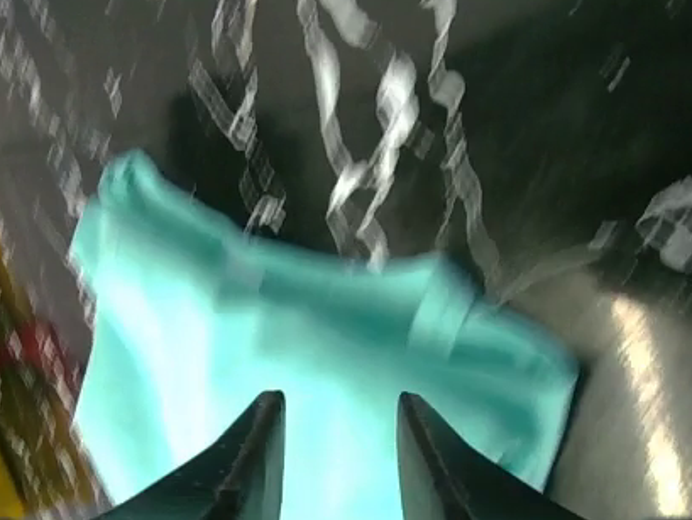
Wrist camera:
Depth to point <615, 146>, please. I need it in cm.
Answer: 15.6 cm
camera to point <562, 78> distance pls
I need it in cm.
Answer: 16.1 cm
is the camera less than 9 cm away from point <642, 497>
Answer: no
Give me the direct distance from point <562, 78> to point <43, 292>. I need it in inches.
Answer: 14.4 in
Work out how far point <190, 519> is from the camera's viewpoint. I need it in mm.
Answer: 77 mm
